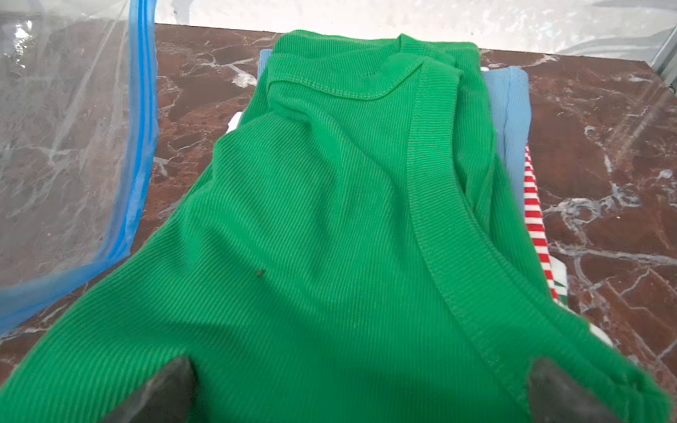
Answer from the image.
whats closer to the camera the spot at x=612, y=302 or the spot at x=535, y=276 -> spot at x=535, y=276
How far is the spot at x=620, y=289 away from the spot at x=444, y=184 in mm? Digits only. -> 138
Need depth of the spot at x=227, y=73 from the camera. Answer in mm. Digits only. -> 340
If I drew a straight line from the spot at x=612, y=302 to the spot at x=566, y=268, how long would it be in mm? Digits only. -> 35
Of the spot at x=288, y=231 and the spot at x=620, y=289, which lies nearer to the camera? -> spot at x=288, y=231
